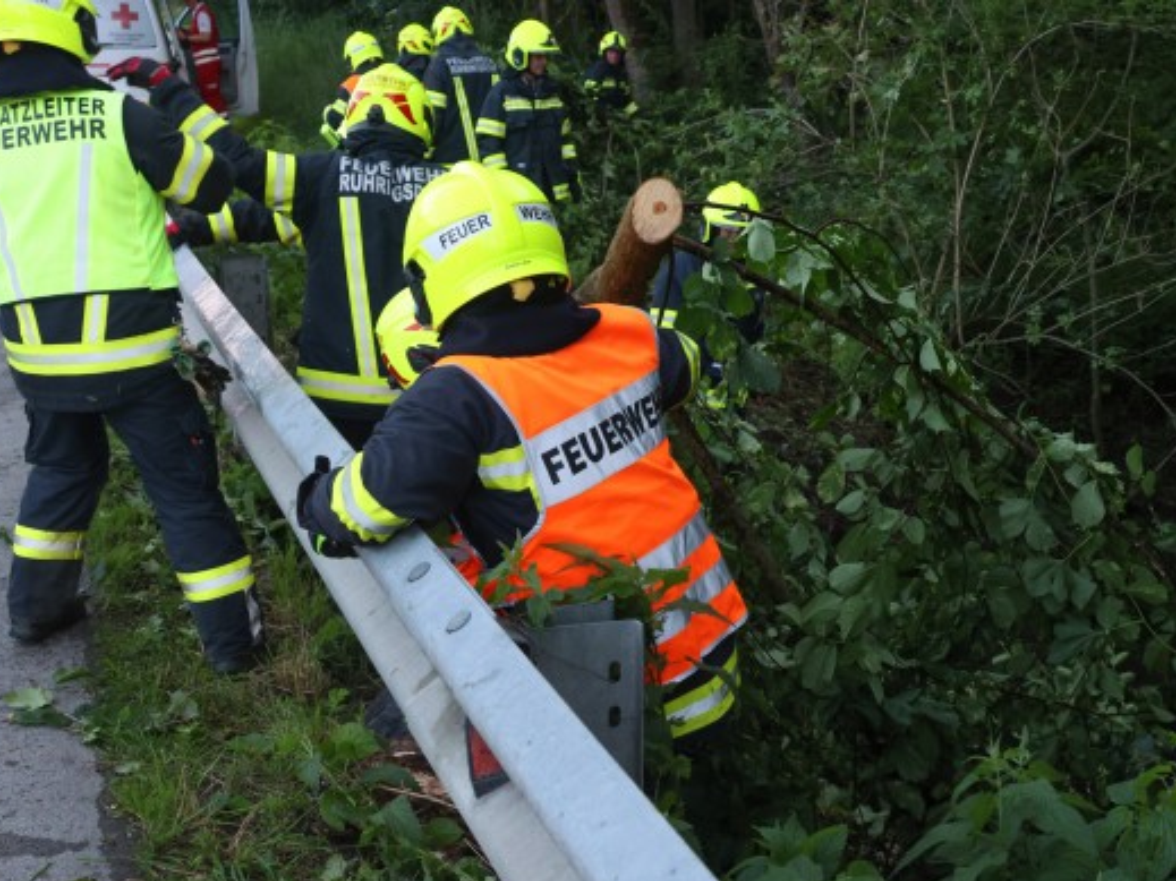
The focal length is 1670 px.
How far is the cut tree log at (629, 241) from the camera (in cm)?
374.2
